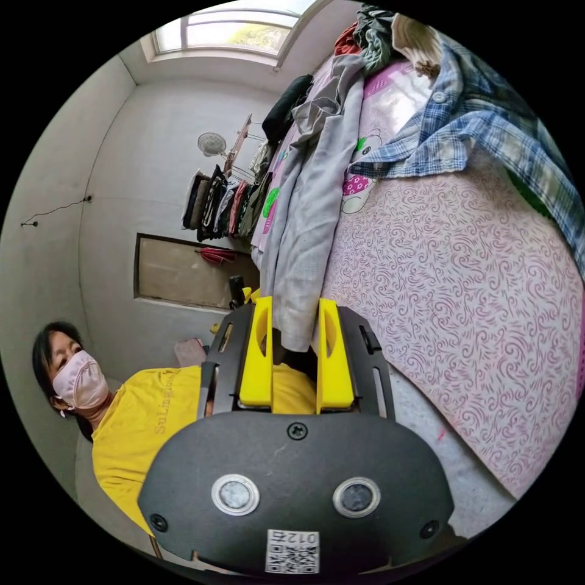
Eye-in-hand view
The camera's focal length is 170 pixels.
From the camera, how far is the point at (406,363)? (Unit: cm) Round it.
Around 9cm.

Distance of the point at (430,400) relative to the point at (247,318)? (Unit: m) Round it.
Around 0.12m.

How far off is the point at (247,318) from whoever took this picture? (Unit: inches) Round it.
Around 4in.

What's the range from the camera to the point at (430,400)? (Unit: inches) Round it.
Around 3in.

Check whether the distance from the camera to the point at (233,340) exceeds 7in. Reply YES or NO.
NO.

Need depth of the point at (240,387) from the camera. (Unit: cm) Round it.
Around 6cm.

